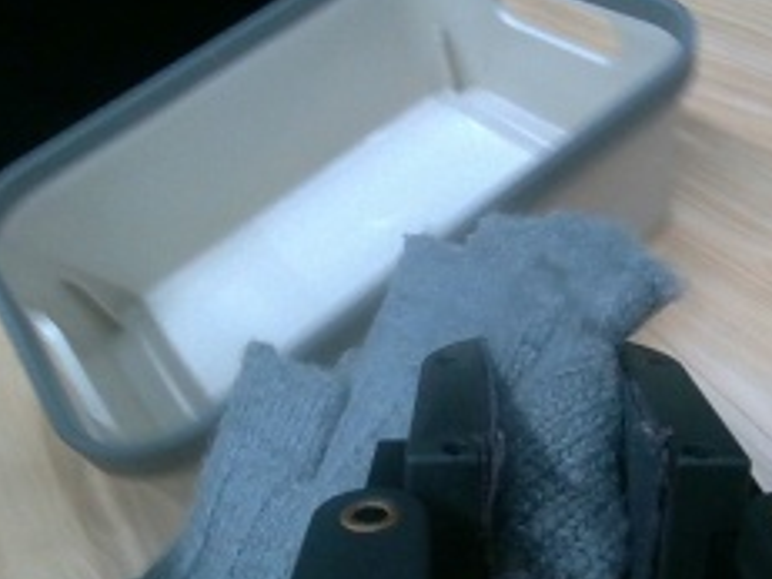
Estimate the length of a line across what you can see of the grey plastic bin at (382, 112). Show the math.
True size: about 27.5 cm
Edges: (7, 333), (678, 7)
Size in pixels = sqrt((678 - 7)^2 + (333 - 7)^2) = 746 px
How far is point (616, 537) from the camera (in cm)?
8.7
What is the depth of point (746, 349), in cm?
28.6
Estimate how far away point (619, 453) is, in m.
0.09
